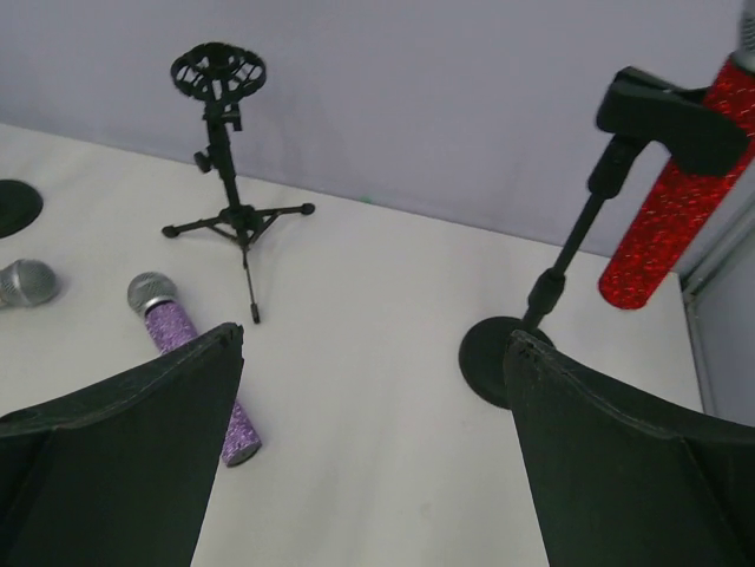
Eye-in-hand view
The straight-line distance between the gripper tips and the black tripod stand at (218, 73) is 43.3cm.
The left-right offset of the purple glitter microphone at (153, 294) with respect to the end effector is 23.5cm left.
The distance separating the red glitter microphone at (682, 200) from the fingertips is 23.7cm.
Ignoring sideways offset, the purple glitter microphone at (153, 294) is ahead of the fingertips along the gripper's pointing direction by 21.7cm.
